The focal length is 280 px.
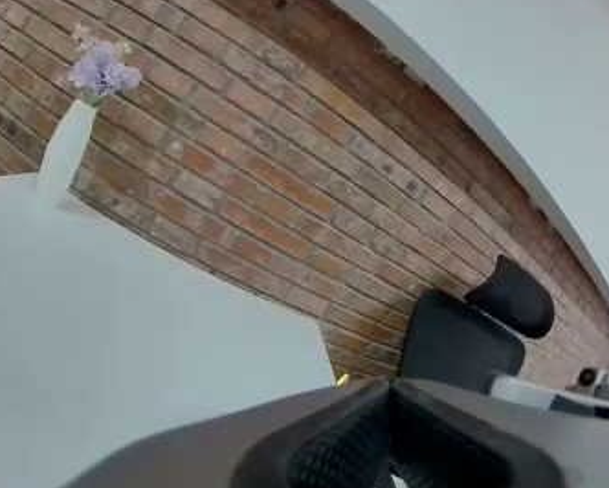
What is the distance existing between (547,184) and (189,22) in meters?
1.052

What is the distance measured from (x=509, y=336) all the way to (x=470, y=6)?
101.6 centimetres

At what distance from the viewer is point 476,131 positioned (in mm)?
626

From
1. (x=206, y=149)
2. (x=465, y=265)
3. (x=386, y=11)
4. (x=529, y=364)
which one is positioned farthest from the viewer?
(x=529, y=364)

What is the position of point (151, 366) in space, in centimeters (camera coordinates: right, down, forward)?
(-22.9, 17.2, 38.5)

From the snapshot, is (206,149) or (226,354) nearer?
(226,354)

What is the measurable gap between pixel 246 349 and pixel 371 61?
28.24 inches

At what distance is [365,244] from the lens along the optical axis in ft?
2.423

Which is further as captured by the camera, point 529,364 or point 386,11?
point 529,364

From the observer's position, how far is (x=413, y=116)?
2.158 ft

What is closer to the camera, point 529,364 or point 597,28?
point 597,28

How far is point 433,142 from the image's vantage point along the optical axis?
68.0cm

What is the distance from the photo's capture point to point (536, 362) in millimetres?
1005

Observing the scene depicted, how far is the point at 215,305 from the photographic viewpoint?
60.6cm

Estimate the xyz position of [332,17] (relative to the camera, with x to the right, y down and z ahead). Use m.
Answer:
(0.036, -0.559, 0.577)

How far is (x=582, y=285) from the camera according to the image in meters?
0.918

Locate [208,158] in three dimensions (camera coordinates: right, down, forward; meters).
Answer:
(-0.228, -0.194, 0.646)

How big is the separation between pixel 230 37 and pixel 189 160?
0.982 ft

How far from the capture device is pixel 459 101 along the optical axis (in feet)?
1.843

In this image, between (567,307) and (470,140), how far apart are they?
1.048 m

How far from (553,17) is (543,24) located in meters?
0.067

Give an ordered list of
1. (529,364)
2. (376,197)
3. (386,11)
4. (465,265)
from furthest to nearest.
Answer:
(529,364)
(465,265)
(376,197)
(386,11)

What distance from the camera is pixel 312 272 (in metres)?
0.742
